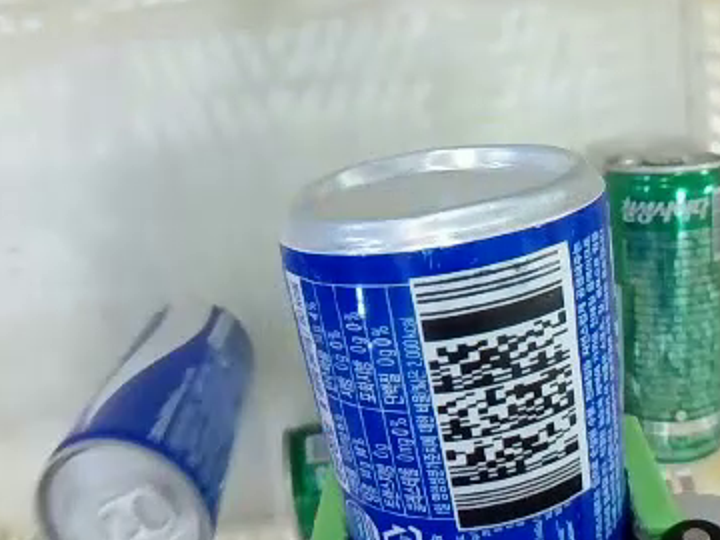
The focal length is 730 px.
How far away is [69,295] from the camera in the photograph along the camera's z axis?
30.4 cm

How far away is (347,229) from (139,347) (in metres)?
0.20

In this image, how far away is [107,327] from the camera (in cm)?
30.8

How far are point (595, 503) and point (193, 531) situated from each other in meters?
0.12

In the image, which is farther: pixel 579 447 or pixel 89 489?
pixel 89 489

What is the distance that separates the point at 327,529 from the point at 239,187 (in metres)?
0.20

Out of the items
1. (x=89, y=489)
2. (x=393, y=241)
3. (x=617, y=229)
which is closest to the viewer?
(x=393, y=241)

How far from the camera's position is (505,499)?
99 mm

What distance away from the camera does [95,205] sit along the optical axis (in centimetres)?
29.6

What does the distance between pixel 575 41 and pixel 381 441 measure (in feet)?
0.78

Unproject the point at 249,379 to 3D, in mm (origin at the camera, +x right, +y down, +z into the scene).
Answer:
(-47, 46, 303)

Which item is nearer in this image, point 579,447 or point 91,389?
point 579,447

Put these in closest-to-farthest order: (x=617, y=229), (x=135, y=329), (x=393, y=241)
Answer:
(x=393, y=241), (x=617, y=229), (x=135, y=329)

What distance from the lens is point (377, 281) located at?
94 mm

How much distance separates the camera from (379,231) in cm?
9.3

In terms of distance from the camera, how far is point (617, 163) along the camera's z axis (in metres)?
0.29

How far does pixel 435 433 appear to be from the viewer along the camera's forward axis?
0.10m

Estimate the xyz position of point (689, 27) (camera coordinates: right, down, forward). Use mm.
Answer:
(143, -108, 284)

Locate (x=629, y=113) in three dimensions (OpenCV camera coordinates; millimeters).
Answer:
(116, -69, 295)

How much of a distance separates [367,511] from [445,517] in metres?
0.01

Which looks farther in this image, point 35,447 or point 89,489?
point 35,447

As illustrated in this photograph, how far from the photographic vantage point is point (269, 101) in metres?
0.29
